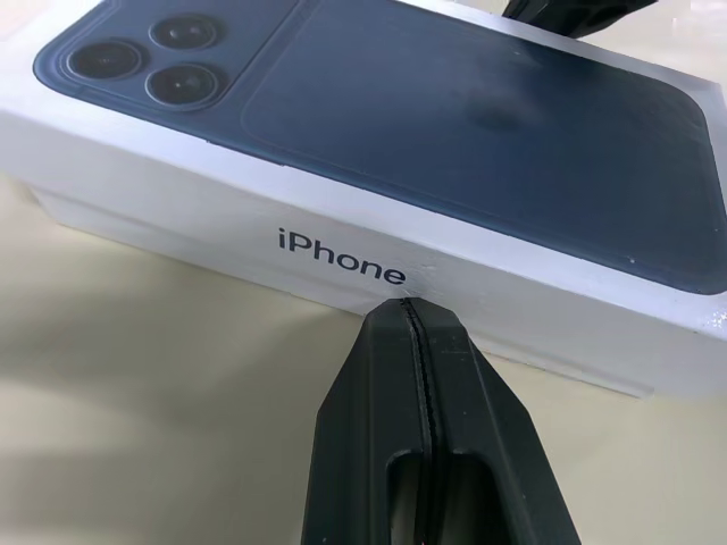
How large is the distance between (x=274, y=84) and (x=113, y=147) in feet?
0.115

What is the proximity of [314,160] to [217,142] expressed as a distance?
19 mm

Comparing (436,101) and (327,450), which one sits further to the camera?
(436,101)

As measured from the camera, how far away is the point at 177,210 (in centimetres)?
9.2

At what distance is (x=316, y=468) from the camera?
6.0 centimetres

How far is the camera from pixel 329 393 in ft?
0.242

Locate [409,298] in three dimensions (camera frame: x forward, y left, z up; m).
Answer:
(0.092, -0.009, -0.005)

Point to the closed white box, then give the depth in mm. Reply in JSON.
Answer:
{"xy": [205, 221], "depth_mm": 92}

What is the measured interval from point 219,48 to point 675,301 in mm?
108

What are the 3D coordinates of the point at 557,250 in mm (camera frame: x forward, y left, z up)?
(83, -36, 4)

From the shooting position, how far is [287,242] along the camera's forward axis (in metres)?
0.091

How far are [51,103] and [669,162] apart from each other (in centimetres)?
13.5

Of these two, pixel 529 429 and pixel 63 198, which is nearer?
pixel 529 429

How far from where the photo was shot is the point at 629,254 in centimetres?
8.6

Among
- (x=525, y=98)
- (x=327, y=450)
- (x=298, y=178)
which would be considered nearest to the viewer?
(x=327, y=450)

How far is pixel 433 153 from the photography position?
0.092 m

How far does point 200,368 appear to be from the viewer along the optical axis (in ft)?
0.332

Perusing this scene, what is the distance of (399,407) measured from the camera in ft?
0.203
